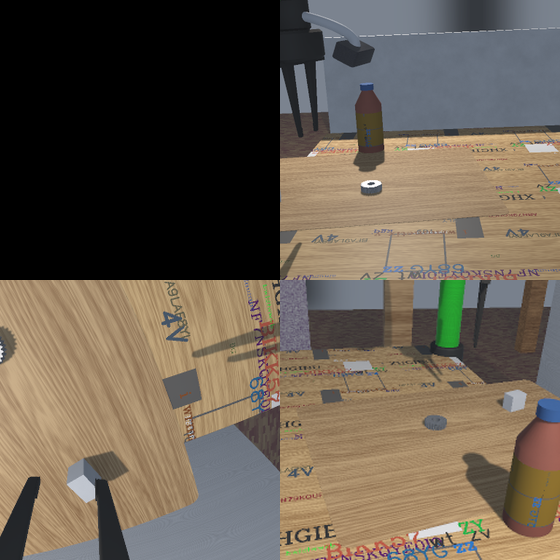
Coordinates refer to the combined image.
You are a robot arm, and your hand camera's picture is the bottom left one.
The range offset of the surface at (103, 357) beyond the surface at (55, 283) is 3.9 centimeters.
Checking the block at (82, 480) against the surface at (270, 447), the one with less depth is the block at (82, 480).
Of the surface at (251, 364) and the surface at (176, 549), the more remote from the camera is the surface at (176, 549).
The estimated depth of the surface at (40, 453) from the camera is 26.2 centimeters.
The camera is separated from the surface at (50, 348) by 21.7 centimeters.
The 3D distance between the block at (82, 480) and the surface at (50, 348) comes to 13.7 centimeters.
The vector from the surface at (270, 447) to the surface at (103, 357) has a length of 146.1 centimeters.
